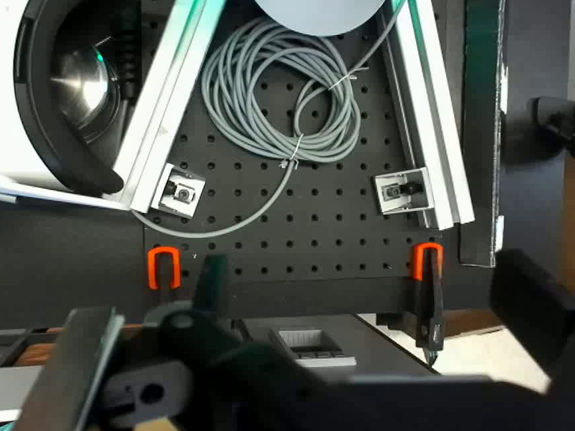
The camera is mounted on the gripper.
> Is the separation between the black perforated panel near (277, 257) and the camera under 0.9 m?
Yes
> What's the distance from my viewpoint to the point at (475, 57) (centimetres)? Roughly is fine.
Roughly 54 cm from the viewpoint.
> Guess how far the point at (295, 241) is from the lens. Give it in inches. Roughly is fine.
It's about 20 in away.
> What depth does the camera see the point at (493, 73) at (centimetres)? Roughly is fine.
The point at (493, 73) sits about 53 cm away.
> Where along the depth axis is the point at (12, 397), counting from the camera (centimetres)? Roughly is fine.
Looks like 65 cm.
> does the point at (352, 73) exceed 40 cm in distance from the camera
Yes
